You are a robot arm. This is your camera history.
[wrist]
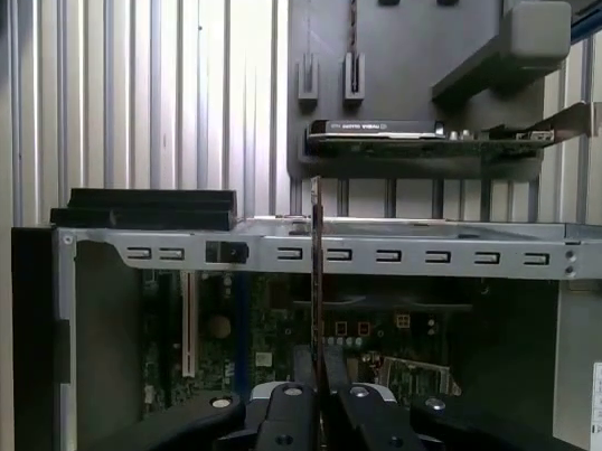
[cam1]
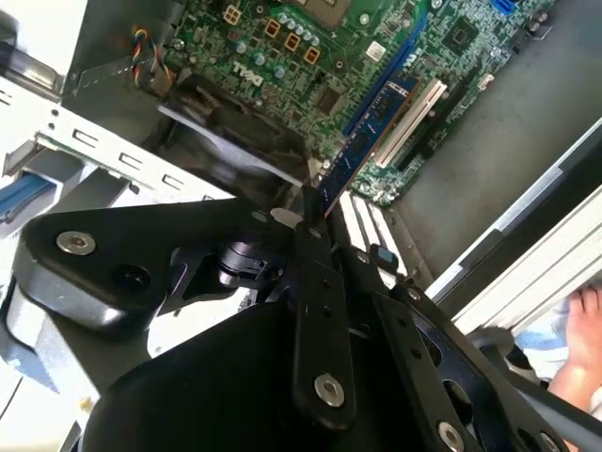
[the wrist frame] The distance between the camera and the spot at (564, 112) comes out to 270 mm.
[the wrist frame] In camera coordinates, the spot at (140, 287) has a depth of 360 mm.
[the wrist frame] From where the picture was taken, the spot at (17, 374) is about 204 mm away.
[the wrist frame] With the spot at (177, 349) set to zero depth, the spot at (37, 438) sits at -151 mm.
